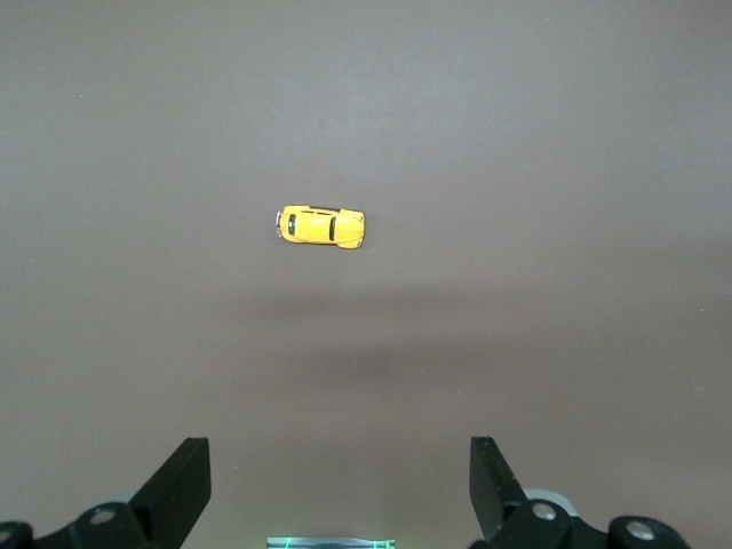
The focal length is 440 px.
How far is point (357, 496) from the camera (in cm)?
65.3
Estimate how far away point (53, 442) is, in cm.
64.3
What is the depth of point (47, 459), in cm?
64.9
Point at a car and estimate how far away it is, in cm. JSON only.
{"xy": [321, 224], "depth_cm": 53.4}
